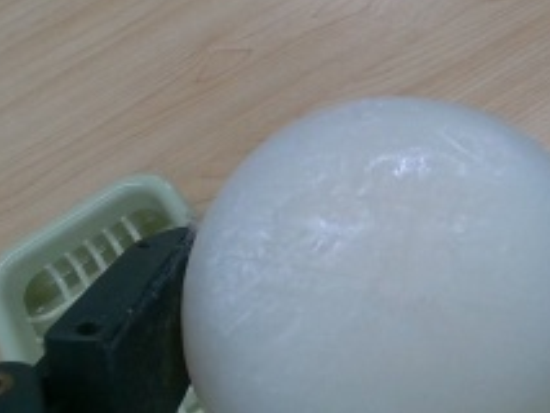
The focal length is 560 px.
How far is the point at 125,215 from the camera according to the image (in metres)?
0.235

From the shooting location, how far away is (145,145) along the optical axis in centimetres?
27.6

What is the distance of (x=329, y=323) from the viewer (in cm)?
6.8

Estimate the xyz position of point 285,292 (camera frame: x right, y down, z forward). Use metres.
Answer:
(0.001, 0.011, 0.071)

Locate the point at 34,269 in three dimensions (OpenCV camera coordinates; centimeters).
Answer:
(-9.3, 2.5, 22.8)

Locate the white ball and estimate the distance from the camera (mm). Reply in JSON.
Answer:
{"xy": [401, 318], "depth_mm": 66}

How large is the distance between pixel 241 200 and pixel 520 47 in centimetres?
23.3

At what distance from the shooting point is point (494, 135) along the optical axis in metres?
0.077

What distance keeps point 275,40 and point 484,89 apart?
0.108 metres

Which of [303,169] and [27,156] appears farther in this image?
[27,156]

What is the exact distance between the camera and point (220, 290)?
0.075m

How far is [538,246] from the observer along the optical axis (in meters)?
0.069

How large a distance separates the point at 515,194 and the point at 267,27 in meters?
0.245

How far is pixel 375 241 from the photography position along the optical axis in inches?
2.73

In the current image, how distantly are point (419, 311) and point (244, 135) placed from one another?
0.210 m

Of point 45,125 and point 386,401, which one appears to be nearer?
point 386,401

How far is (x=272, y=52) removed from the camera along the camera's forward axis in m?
0.288

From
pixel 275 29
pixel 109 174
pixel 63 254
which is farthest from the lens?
pixel 275 29

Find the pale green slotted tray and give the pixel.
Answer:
(86,269)
